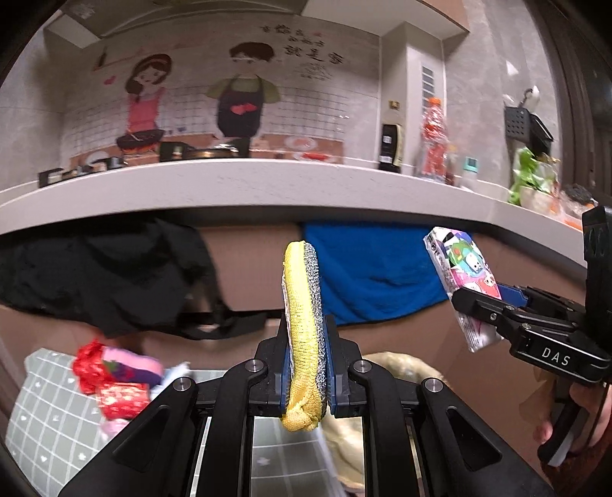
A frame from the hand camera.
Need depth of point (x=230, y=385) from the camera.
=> Roughly 6.2 centimetres from the viewpoint.
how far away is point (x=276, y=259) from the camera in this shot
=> I'd say 31.8 centimetres.
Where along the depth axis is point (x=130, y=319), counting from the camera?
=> About 27.3 centimetres from the camera.
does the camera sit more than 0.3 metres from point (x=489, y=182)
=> Yes.
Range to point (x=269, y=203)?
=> I'd estimate 26.5 centimetres.
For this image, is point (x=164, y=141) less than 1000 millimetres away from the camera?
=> Yes.
